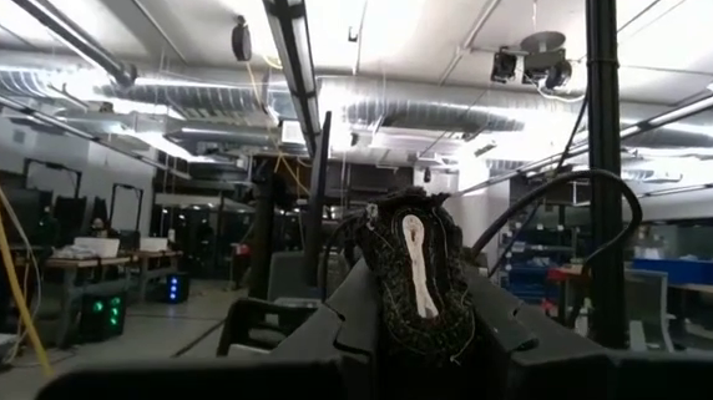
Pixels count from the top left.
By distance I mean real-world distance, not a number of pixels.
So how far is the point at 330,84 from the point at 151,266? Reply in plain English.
The point at 330,84 and the point at 151,266 are 3.44m apart.
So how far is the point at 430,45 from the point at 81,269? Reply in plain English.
The point at 430,45 and the point at 81,269 are 4.07m apart.
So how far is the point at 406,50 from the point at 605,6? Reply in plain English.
The point at 406,50 and the point at 605,6 are 3.17m apart.
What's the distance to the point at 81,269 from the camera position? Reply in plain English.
In camera coordinates, the point at 81,269 has a depth of 4.17m.
